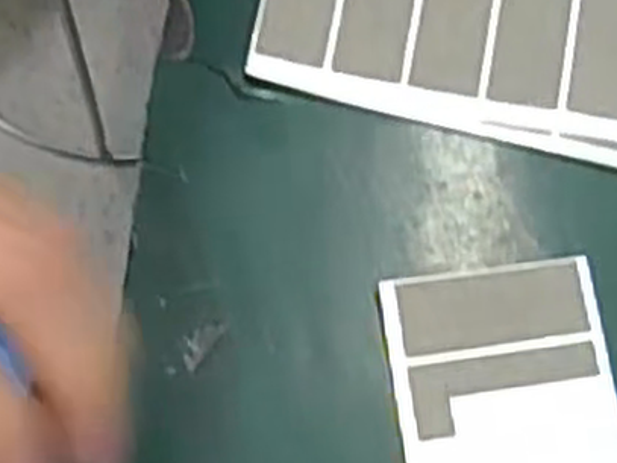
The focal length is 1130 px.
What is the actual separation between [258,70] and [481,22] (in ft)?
0.21

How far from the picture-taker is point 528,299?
0.987 ft

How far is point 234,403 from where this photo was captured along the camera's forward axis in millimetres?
290

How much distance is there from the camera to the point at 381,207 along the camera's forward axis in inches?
12.09

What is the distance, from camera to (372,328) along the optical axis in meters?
0.30

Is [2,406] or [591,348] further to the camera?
[591,348]

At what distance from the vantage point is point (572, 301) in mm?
301

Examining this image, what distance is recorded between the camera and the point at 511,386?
293 millimetres

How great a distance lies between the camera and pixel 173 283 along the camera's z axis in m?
0.30

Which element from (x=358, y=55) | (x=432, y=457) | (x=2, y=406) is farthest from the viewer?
(x=358, y=55)

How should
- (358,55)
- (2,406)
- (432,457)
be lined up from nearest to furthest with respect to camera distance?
(2,406) → (432,457) → (358,55)

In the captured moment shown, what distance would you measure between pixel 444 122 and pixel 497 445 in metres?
0.09

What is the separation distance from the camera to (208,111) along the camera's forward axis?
1.028ft

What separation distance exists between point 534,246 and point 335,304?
0.186 feet

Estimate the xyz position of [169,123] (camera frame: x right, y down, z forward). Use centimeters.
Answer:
(-3.9, -3.0, 31.2)

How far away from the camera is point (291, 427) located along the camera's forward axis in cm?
28.8

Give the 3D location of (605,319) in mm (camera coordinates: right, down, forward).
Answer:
(80, 24, 304)

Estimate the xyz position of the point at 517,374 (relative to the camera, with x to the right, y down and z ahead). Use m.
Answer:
(0.055, 0.037, 0.295)

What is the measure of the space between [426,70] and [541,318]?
75mm

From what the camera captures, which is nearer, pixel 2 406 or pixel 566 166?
pixel 2 406

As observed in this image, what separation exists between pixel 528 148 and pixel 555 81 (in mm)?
20

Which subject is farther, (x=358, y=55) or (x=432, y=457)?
(x=358, y=55)

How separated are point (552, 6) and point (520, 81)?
0.02m
